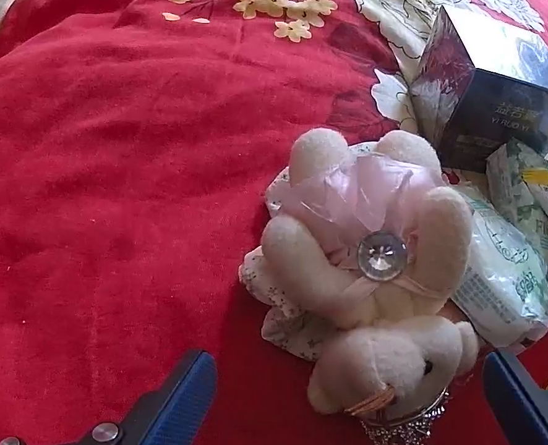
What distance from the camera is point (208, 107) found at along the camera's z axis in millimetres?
182

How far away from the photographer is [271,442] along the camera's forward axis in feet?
0.402

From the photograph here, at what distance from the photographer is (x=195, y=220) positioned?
0.159m

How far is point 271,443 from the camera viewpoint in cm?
12.3

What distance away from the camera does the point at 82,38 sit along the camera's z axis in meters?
0.197

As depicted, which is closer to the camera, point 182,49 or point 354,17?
point 182,49

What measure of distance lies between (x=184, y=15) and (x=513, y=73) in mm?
203

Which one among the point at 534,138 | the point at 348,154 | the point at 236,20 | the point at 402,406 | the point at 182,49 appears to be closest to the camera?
the point at 402,406

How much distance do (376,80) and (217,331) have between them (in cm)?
17.7

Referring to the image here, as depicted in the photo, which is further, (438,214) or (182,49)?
(182,49)

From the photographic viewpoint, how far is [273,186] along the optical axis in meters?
0.161

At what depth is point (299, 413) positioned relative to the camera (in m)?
0.128

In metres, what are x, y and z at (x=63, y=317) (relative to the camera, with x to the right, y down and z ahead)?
(-0.087, 0.036, 0.134)

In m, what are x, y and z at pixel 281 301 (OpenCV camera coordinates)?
(0.002, 0.026, 0.122)

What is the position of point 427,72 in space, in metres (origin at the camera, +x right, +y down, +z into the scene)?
(0.089, -0.094, 0.205)

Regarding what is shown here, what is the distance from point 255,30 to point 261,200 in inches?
4.92

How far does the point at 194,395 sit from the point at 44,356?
0.077m

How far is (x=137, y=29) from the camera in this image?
211 millimetres

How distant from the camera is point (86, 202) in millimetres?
157

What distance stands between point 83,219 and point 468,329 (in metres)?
0.160

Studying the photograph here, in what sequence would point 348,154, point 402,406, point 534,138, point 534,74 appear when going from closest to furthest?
point 402,406 < point 348,154 < point 534,74 < point 534,138

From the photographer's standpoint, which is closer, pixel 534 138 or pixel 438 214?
pixel 438 214

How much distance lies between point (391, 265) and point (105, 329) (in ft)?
0.356
